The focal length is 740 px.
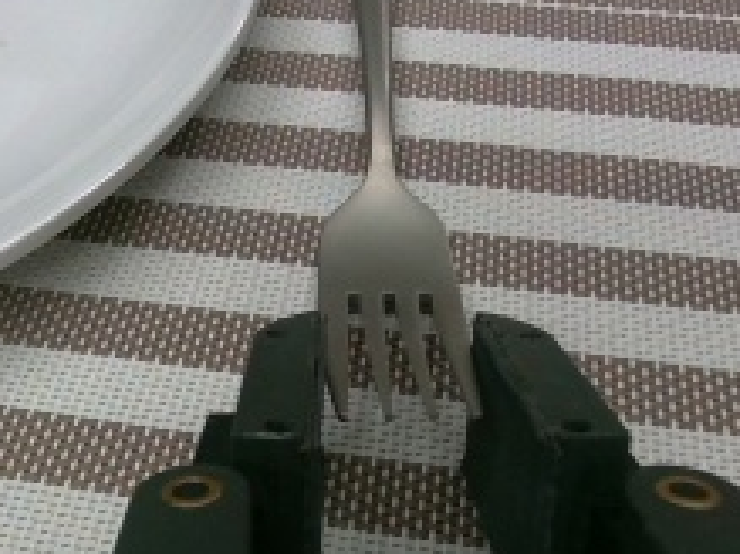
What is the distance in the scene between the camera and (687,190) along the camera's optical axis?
0.465ft

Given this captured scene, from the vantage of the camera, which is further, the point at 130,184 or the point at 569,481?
the point at 130,184

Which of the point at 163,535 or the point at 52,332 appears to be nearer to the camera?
the point at 163,535

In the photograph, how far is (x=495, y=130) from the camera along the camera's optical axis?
15.0cm

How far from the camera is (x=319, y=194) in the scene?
13.9 cm

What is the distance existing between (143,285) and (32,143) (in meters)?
0.04

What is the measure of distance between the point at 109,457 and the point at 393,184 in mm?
65

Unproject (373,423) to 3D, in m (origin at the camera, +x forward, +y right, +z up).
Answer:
(0.103, 0.000, -0.021)

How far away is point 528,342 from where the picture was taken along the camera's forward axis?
89 millimetres

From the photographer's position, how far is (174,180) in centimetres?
14.1

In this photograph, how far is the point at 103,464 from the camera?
0.11 m

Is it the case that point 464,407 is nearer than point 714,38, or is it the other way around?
point 464,407

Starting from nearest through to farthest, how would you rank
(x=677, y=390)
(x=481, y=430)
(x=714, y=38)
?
(x=481, y=430)
(x=677, y=390)
(x=714, y=38)

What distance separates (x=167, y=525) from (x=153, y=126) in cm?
8.0

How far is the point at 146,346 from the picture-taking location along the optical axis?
0.395 feet

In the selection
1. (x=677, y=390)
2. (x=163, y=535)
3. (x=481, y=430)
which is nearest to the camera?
(x=163, y=535)

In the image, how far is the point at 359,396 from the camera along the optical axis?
9.8 centimetres

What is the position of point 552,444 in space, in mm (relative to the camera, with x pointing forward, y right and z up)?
(69, 17, -16)

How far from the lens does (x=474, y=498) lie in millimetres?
105

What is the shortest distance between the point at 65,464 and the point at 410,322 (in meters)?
0.06

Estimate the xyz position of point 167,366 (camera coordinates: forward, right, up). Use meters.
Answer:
(0.118, -0.033, -0.015)

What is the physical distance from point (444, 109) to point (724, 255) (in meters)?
0.06

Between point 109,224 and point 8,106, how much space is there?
1.46 inches
